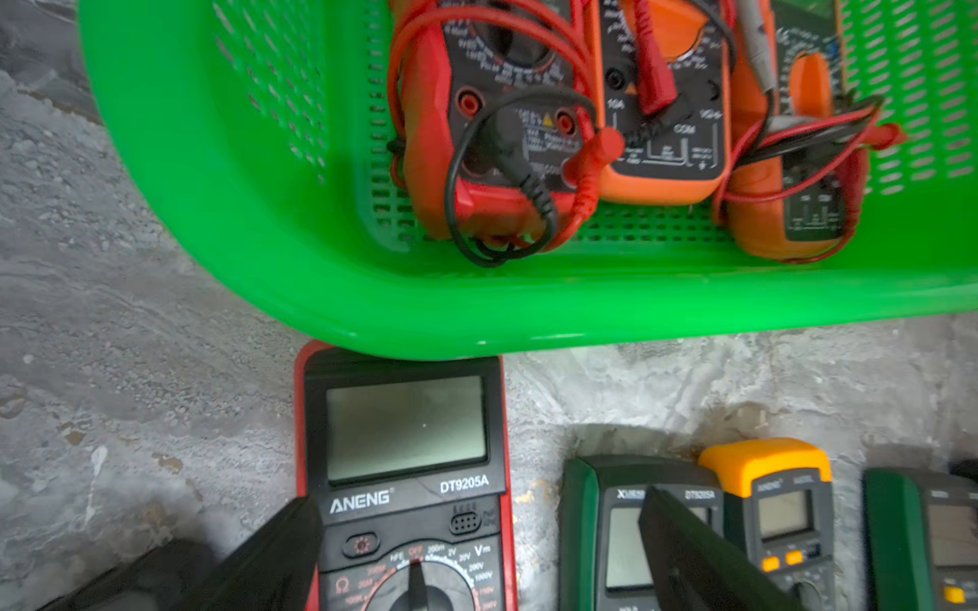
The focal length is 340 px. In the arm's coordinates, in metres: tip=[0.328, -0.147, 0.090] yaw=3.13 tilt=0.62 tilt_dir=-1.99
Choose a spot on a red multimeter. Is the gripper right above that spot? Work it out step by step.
Red multimeter: pixel (408, 476)
Going straight down, the gripper lands at: (450, 457)
Offset right in the picture ≈ -0.017 m
Offset up in the picture ≈ -0.005 m
Picture right, in the arm's axes = (cos(yaw), sin(yaw)) = (cos(3.13), sin(3.13)) = (-1.000, 0.012)
Picture up, in the arm's axes = (-sin(yaw), cos(yaw)) = (-0.012, -1.000)
Move = offset right × picture right + offset up × picture up = -0.017 × (-1.000, 0.012) + (-0.005) × (-0.012, -1.000) = (0.017, 0.005) m
Goal = tip + move = (0.328, -0.147) + (0.017, 0.005) = (0.345, -0.142) m
Distance to move = √(0.017² + 0.005²) = 0.018 m
Lined up (within 0.02 m)? 0.018 < 0.02, so yes
